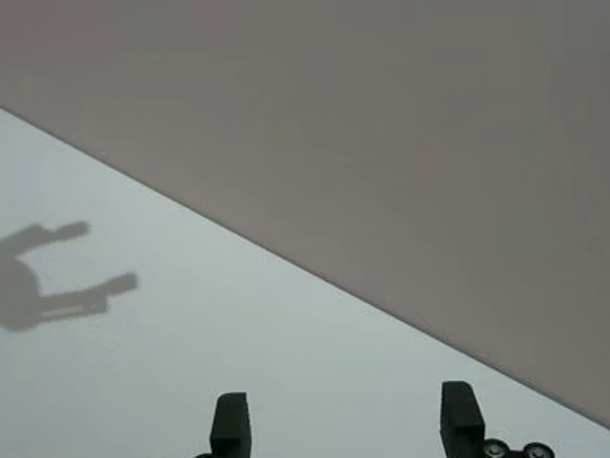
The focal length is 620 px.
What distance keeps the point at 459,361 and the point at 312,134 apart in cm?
20.1

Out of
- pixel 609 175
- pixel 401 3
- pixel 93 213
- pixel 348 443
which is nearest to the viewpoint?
pixel 609 175

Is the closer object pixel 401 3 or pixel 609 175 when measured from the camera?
pixel 609 175

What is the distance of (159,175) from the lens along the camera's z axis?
2.002ft

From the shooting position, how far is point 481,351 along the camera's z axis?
1.477ft

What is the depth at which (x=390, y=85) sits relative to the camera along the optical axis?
1.303 ft

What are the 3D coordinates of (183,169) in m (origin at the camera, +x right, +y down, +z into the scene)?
(-0.113, -0.056, 0.581)

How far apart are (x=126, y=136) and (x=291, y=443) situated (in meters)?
0.35

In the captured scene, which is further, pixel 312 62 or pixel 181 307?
pixel 181 307

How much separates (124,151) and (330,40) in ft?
0.98

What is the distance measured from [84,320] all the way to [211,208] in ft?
0.52

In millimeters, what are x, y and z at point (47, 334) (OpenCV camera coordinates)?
(-190, 78, 467)

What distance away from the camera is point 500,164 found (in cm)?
37.3

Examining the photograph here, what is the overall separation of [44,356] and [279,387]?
0.17 metres

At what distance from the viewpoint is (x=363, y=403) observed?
427mm

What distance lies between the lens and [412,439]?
40.4cm

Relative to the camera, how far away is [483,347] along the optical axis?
447mm

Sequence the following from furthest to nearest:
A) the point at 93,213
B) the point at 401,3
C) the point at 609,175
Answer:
1. the point at 93,213
2. the point at 401,3
3. the point at 609,175

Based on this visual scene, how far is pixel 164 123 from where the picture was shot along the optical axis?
56.7 cm

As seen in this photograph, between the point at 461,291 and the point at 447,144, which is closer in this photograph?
the point at 447,144

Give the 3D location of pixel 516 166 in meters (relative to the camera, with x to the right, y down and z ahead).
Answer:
(0.127, -0.038, 0.366)

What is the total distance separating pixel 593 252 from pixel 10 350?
1.326ft

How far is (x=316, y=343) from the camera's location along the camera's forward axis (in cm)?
46.9
